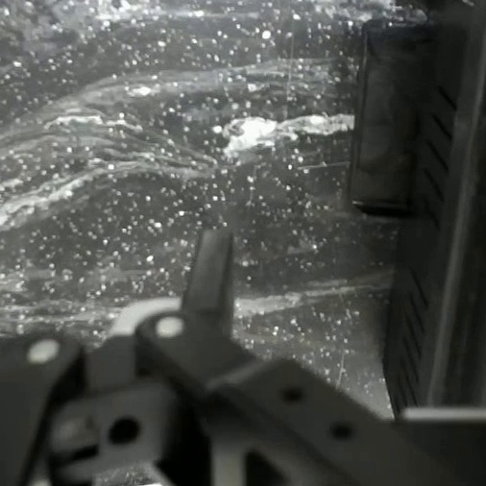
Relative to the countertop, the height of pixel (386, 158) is 0.0 cm.
